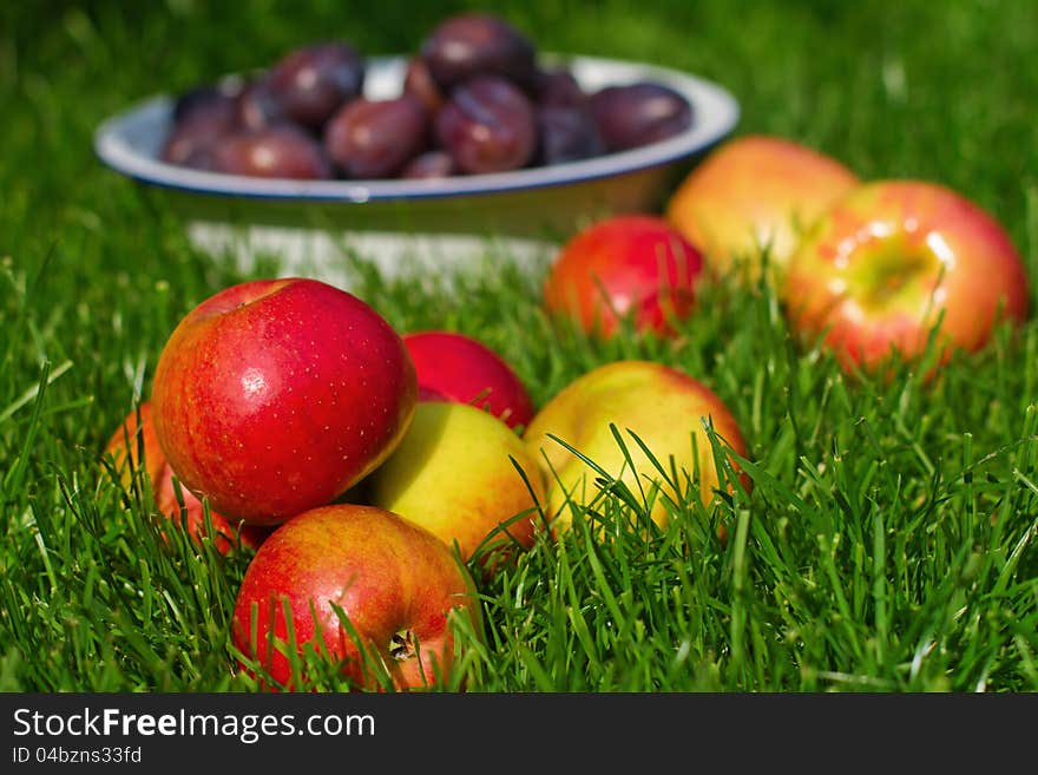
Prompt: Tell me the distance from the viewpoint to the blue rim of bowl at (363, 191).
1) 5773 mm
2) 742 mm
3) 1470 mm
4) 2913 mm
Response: 2

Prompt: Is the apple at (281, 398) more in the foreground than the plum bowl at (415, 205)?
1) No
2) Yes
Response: 2

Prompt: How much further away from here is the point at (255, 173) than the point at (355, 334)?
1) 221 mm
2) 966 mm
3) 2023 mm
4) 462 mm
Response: 1

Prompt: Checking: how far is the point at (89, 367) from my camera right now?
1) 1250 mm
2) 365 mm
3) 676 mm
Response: 3

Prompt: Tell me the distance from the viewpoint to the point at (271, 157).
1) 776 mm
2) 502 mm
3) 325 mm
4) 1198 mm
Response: 1

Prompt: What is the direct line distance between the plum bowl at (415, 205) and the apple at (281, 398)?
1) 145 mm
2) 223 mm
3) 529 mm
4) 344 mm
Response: 2

